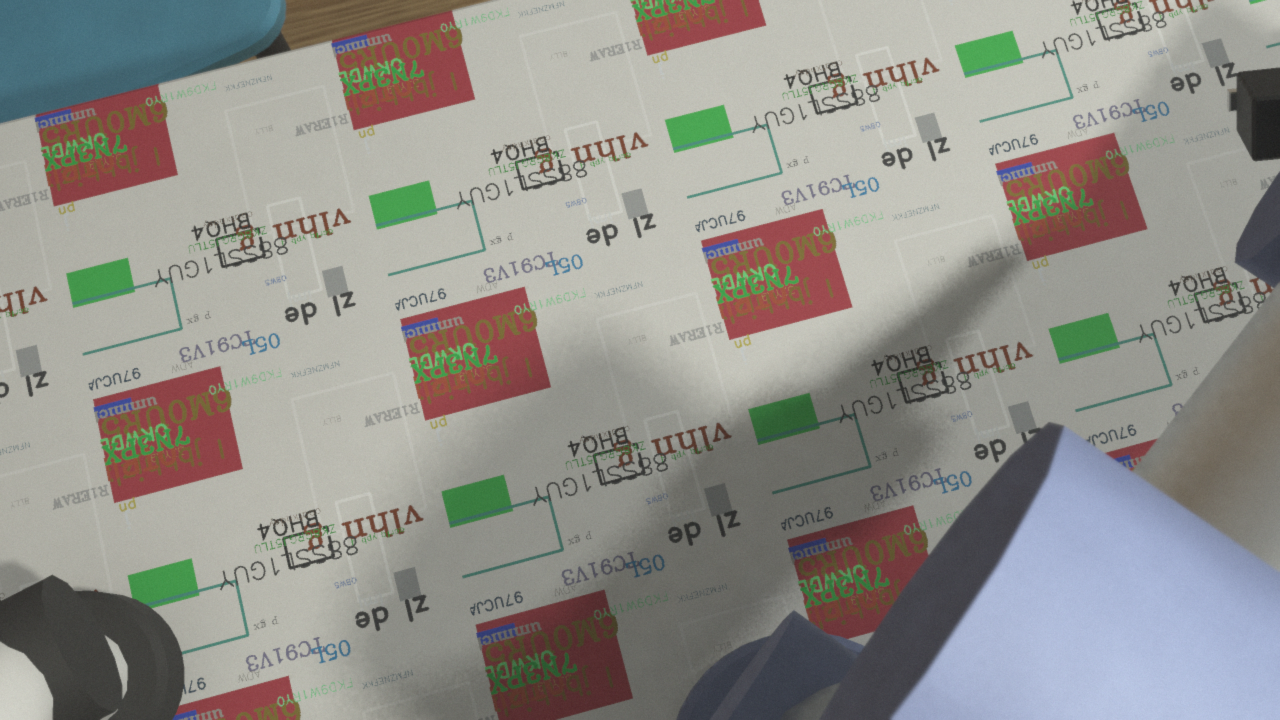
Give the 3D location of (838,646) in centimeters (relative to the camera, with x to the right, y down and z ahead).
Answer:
(8.0, 11.5, 61.4)

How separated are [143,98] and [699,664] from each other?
1.354 feet

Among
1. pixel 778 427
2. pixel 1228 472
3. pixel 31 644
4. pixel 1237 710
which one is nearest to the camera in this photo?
pixel 1237 710

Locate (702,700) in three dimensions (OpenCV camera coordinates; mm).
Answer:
(29, 158, 713)

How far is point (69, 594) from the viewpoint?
65.3 centimetres

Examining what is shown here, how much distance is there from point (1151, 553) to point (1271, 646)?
25mm

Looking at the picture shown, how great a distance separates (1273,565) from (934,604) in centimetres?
6.6

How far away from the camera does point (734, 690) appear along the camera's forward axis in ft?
2.107

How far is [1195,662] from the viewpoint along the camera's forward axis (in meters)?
0.252

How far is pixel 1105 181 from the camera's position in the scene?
2.622ft

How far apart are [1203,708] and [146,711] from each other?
573 millimetres

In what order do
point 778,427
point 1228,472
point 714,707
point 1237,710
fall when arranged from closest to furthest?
point 1237,710 → point 1228,472 → point 714,707 → point 778,427

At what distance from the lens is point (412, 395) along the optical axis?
0.776m

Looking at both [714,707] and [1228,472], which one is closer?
[1228,472]

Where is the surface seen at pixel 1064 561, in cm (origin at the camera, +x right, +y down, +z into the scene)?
(7.1, 3.4, 25.6)

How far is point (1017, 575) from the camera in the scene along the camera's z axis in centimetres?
25.2

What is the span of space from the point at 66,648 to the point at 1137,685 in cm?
48.7

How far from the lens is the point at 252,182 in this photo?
2.619ft

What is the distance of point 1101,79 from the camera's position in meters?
0.810

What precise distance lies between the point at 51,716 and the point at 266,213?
0.288 meters

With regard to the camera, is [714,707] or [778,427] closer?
[714,707]

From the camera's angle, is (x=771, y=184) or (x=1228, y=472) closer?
(x=1228, y=472)

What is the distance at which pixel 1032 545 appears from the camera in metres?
0.256
